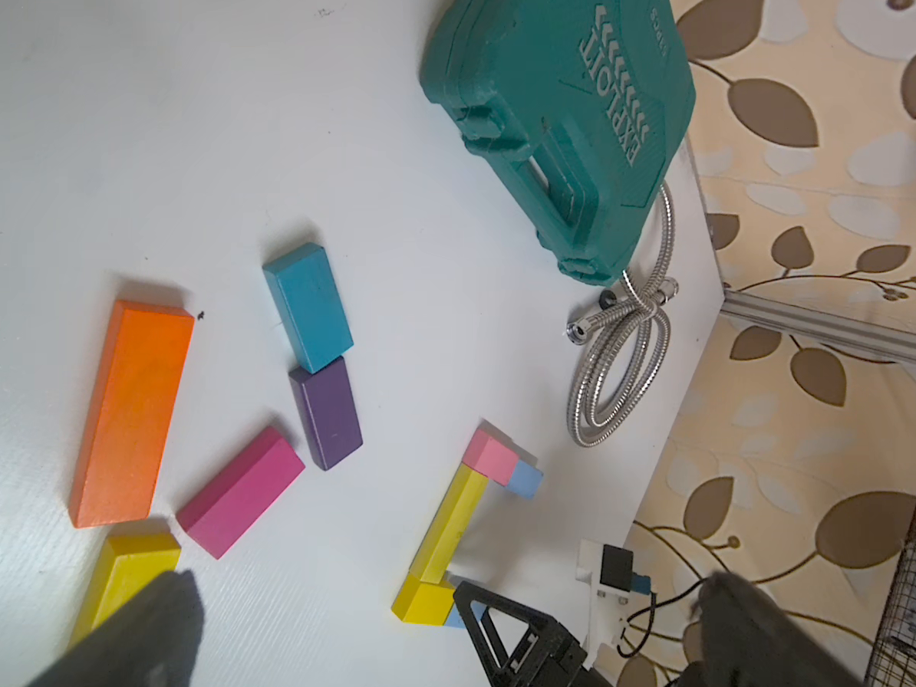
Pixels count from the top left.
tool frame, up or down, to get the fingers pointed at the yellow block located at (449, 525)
To aim directly at the yellow block located at (449, 525), the end effector must shift, in its own frame, down.
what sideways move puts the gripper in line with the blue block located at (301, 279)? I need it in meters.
The off-center distance of the blue block located at (301, 279) from the gripper centerline is 0.076 meters left.
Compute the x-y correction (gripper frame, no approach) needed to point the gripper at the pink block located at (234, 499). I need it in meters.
The in-plane displacement from the gripper axis to the pink block located at (234, 499) amounts to 0.111 meters left and 0.112 meters down.
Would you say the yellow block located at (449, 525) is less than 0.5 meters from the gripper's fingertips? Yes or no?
yes
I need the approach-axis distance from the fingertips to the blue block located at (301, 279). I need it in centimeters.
Only counting the approach direction, the blue block located at (301, 279) is forward of the fingertip plane by 17.7 centimeters.
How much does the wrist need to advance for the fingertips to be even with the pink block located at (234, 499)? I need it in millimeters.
Along where the gripper points, the separation between its tips and the pink block located at (234, 499) is 131 millimeters.
